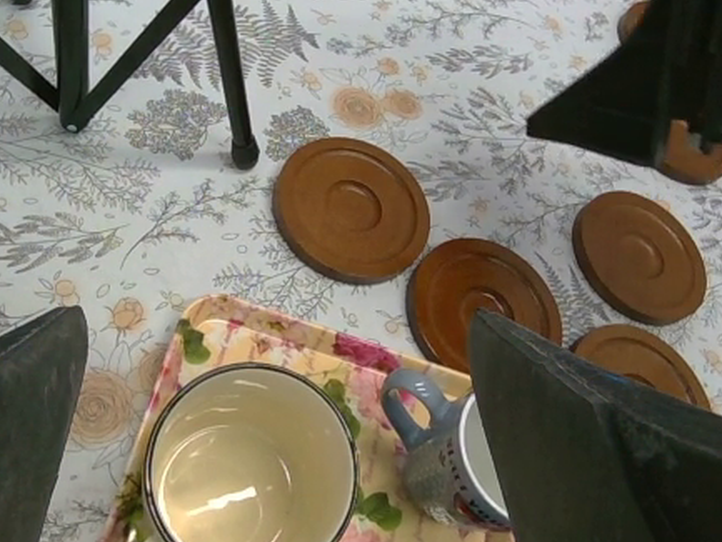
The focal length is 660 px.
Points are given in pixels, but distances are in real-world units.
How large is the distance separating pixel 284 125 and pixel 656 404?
39.9 cm

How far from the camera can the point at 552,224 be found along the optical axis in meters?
0.515

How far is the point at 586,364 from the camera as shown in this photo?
0.113m

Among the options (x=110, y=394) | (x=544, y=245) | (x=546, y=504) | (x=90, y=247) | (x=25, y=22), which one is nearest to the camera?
(x=546, y=504)

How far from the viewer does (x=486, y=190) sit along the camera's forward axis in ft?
1.658

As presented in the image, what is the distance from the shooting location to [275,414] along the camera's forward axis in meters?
0.320

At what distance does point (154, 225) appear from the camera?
39.5 centimetres

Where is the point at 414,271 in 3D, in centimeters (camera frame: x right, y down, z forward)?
(3.4, 0.0, 44.2)

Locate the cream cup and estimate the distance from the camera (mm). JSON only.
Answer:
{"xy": [250, 474], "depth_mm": 344}

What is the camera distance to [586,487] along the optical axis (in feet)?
0.325

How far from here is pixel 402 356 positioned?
0.401 metres

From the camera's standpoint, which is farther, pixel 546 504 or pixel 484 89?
pixel 484 89

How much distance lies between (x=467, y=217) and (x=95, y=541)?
0.322 metres

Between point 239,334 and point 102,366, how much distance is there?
0.079 m

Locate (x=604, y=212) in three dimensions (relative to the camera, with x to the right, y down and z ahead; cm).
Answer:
(18.7, -4.6, 52.9)

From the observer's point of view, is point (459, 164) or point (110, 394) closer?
point (110, 394)

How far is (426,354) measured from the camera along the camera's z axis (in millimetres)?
423

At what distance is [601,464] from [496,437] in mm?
44
